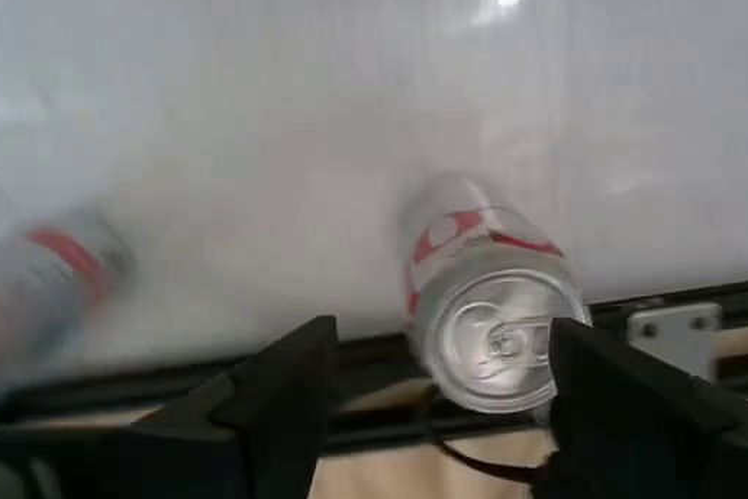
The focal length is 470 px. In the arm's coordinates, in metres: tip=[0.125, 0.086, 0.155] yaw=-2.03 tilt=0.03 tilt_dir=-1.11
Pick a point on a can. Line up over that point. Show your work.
Can: pixel (489, 285)
Spot straight below the gripper: (420, 234)
Error right in the picture ≈ 0.021 m
Error up in the picture ≈ -0.005 m
Picture right, in the arm's axes = (cos(yaw), sin(yaw)) = (cos(-2.03), sin(-2.03)) = (-0.443, -0.896)
Picture up, in the arm's axes = (-sin(yaw), cos(yaw)) = (0.896, -0.443)
Move = error right × picture right + error up × picture up = 0.021 × (-0.443, -0.896) + (-0.005) × (0.896, -0.443) = (-0.014, -0.017) m
New position = tip + move = (0.125, 0.086) + (-0.014, -0.017) = (0.111, 0.069) m
Length of the move = √((-0.014)² + (-0.017)²) = 0.022 m
Already lined up (within 0.02 m)? 0.022 ≥ 0.02, so no
